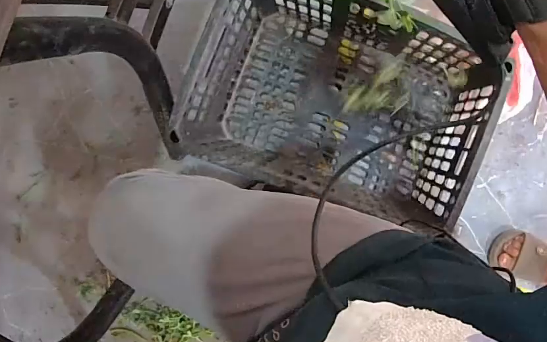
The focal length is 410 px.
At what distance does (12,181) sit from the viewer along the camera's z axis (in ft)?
3.387

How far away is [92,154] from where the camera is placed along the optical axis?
3.299ft

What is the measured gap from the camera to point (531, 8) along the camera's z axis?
0.653 feet

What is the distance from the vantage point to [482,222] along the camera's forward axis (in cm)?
91.0

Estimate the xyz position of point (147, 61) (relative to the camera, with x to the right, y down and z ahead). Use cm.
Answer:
(-21.5, -19.0, 65.5)

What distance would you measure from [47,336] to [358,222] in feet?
3.401

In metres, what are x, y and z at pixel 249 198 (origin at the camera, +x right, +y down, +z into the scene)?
(-0.024, 0.027, 0.399)

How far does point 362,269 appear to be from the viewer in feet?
1.069

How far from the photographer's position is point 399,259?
0.332m

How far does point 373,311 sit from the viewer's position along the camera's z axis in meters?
0.182

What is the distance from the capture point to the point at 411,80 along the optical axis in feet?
2.842

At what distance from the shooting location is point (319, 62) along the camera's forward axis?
0.889 metres

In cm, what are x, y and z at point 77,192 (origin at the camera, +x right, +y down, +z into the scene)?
(-52.8, 4.1, 100.5)
